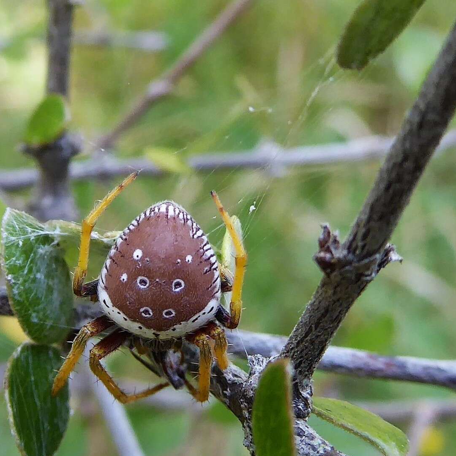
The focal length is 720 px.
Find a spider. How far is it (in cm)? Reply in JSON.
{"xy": [157, 297], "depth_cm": 4.7}
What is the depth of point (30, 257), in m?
0.048
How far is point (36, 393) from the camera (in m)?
0.049
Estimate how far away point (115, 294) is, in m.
0.048
